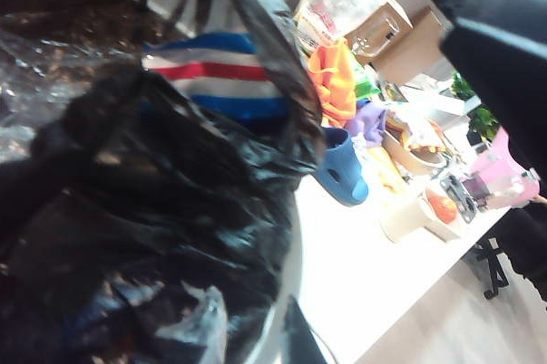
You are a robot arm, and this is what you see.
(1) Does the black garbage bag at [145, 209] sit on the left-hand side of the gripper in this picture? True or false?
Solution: True.
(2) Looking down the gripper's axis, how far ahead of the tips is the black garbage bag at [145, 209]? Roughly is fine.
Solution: Approximately 58 mm.
